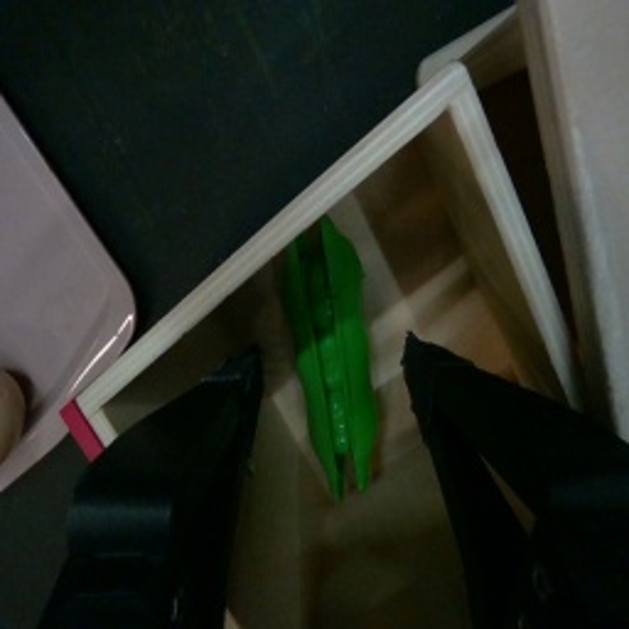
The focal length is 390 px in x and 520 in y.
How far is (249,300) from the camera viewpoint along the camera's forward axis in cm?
17.1

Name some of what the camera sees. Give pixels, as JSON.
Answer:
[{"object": "green pea pod", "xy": [328, 345]}, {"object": "wooden box", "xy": [296, 210]}]

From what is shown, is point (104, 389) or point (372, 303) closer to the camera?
point (104, 389)

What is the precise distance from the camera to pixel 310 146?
0.523 feet

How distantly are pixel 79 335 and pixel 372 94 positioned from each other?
0.15m

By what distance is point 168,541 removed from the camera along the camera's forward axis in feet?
0.23

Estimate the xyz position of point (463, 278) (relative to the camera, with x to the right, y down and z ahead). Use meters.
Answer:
(0.063, -0.011, 0.164)

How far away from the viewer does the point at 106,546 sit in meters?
0.07

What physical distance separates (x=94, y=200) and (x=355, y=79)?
4.69 inches

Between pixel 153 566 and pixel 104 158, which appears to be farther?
pixel 104 158

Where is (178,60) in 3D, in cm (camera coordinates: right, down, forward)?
(-5.6, -7.7, 15.6)

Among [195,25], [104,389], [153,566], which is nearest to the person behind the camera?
[153,566]

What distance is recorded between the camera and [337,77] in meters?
0.15

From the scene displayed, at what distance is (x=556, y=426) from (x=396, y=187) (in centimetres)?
9.7

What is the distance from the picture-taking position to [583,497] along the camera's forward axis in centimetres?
7.1

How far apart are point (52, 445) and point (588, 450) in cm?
22.3

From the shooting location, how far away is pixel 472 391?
0.10m

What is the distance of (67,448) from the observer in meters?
0.20
